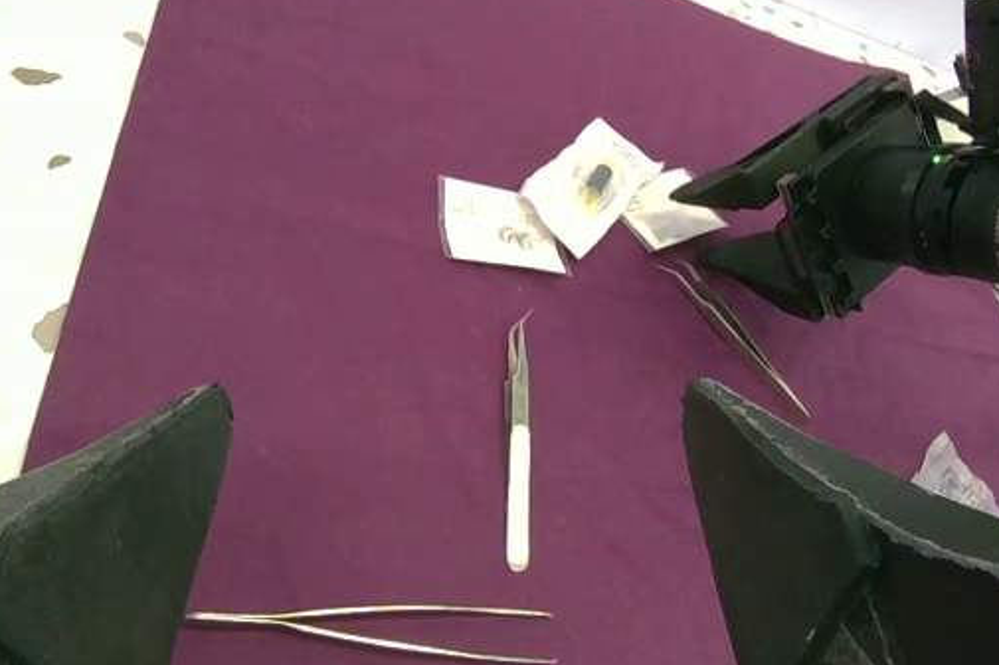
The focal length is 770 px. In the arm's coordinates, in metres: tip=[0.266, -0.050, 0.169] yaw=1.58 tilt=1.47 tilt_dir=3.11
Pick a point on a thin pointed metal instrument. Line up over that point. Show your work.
Thin pointed metal instrument: at (705, 297)
Spot straight below the gripper: (285, 582)
Gap right in the image ≈ 0.210 m
Gap up in the image ≈ 0.173 m
Image right, in the arm's axes = (cos(yaw), sin(yaw)) = (cos(1.58), sin(1.58)) = (-0.009, 1.000)
Image up, in the arm's axes = (-sin(yaw), cos(yaw)) = (-1.000, -0.009)
Move = gap right · image right + gap up · image up = 0.210 · (-0.009, 1.000) + 0.173 · (-1.000, -0.009) = (-0.175, 0.208) m
New position = tip + move = (0.266, -0.050) + (-0.175, 0.208) = (0.091, 0.158) m
Distance to move = √((-0.175)² + 0.208²) = 0.272 m
Lined up already (within 0.02 m)? 0.272 ≥ 0.02, so no
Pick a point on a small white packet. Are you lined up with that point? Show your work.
Small white packet: at (580, 190)
Spot straight below the gripper: (285, 582)
Gap right in the image ≈ 0.130 m
Gap up in the image ≈ 0.221 m
Image right, in the arm's axes = (cos(yaw), sin(yaw)) = (cos(1.58), sin(1.58)) = (-0.009, 1.000)
Image up, in the arm's axes = (-sin(yaw), cos(yaw)) = (-1.000, -0.009)
Move = gap right · image right + gap up · image up = 0.130 · (-0.009, 1.000) + 0.221 · (-1.000, -0.009) = (-0.222, 0.128) m
New position = tip + move = (0.266, -0.050) + (-0.222, 0.128) = (0.044, 0.078) m
Distance to move = √((-0.222)² + 0.128²) = 0.256 m
Lined up (within 0.02 m)? 0.256 ≥ 0.02, so no
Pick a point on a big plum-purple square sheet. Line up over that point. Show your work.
Big plum-purple square sheet: at (361, 40)
Spot straight below the gripper: (285, 582)
Gap right in the image ≈ -0.003 m
Gap up in the image ≈ 0.290 m
Image right, in the arm's axes = (cos(yaw), sin(yaw)) = (cos(1.58), sin(1.58)) = (-0.009, 1.000)
Image up, in the arm's axes = (-sin(yaw), cos(yaw)) = (-1.000, -0.009)
Move = gap right · image right + gap up · image up = -0.003 · (-0.009, 1.000) + 0.290 · (-1.000, -0.009) = (-0.290, -0.006) m
New position = tip + move = (0.266, -0.050) + (-0.290, -0.006) = (-0.024, -0.056) m
Distance to move = √((-0.290)² + (-0.006)²) = 0.290 m
Lined up already (within 0.02 m)? 0.290 ≥ 0.02, so no
